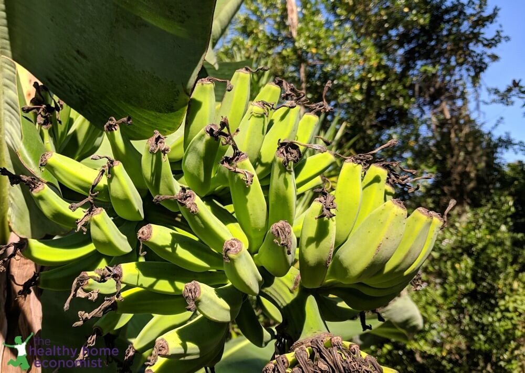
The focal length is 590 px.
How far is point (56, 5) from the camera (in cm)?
58.6
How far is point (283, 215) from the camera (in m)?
0.598
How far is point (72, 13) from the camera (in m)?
0.583
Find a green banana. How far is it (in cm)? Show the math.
Pixel: (155, 276)
Endpoints: (84, 273), (227, 279)
Size in the image = sqrt((227 - 84)^2 + (279 - 273)^2) = 143 px
Physical size ≈ 14.5 cm
Depth = focal length * physical size / size in the image = 590 * 14.5 / 143 = 59.8 cm
